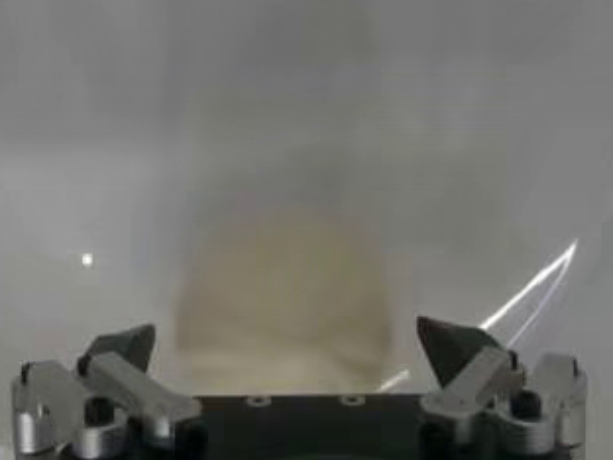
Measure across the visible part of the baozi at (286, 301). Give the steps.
Physical size ≈ 8.3 cm
Edge pixels: (178, 305), (390, 299)
Apparent size = sqrt((390 - 178)^2 + (305 - 299)^2) = 212 px
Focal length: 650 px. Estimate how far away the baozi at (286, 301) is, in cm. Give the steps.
Depth = focal length * physical size / apparent size = 650 * 8.3 / 212 = 25.4 cm
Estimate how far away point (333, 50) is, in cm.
23.7
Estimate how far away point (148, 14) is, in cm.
22.6
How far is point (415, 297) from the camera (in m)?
0.26
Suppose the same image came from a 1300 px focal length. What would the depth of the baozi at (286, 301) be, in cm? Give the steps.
Depth = focal length * physical size / apparent size = 1300 * 8.3 / 212 = 50.9 cm
